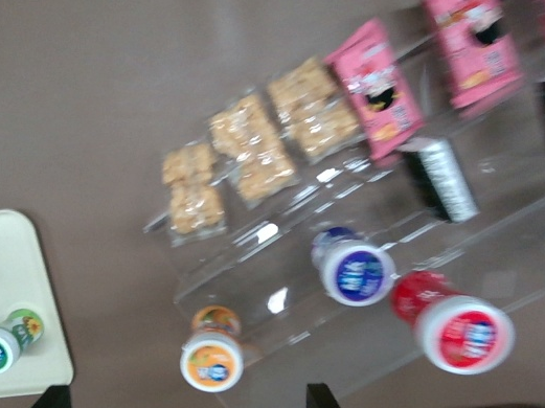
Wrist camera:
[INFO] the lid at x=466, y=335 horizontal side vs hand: Right.
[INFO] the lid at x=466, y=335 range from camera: 27.7 centimeters.
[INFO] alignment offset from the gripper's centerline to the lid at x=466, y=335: Right: 18.1 centimeters / down: 2.2 centimeters.
